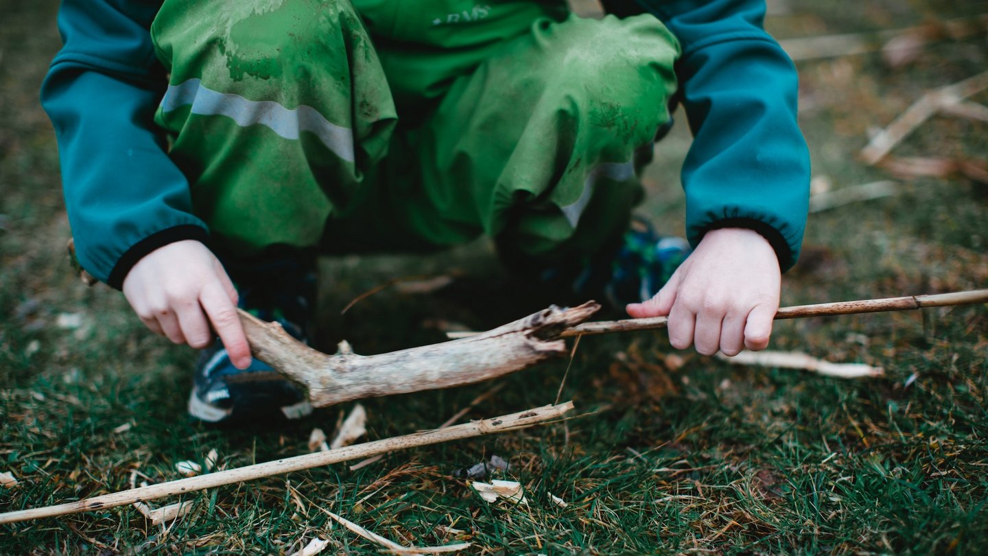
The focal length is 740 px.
What's the depth to the black elastic cuff at 153,246, in m? 0.453 m.
I need the actual distance from the black elastic cuff at 153,246 to the stick on the ground at 415,361, not the on-screen one. I need it in m. 0.175 m.
Next: the reflective silver stripe at 260,114 or the wood shaving at 803,364, which is closer to the camera? The reflective silver stripe.
Could you figure out which of the stick on the ground at 415,361 and the dark blue sneaker at 608,269 is farther away? The dark blue sneaker.
